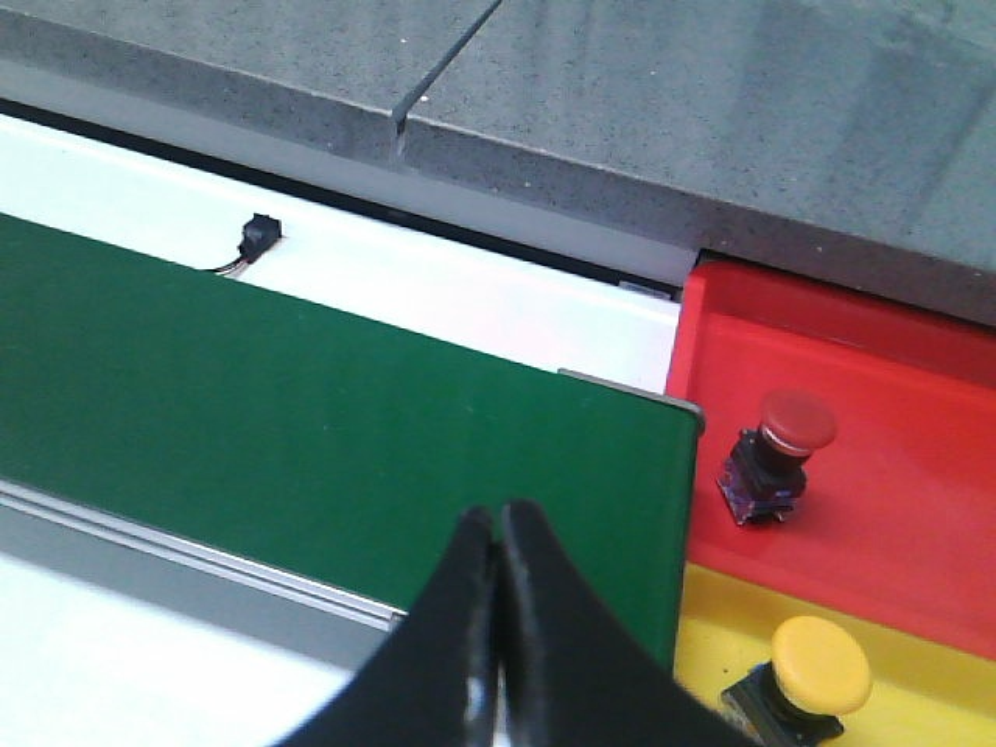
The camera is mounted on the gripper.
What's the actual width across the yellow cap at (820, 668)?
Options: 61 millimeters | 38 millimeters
38 millimeters

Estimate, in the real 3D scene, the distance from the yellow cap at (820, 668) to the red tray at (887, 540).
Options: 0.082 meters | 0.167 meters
0.167 meters

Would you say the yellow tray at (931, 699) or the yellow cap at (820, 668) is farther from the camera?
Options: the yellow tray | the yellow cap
the yellow tray

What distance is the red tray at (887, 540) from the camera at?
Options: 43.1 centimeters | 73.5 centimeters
43.1 centimeters

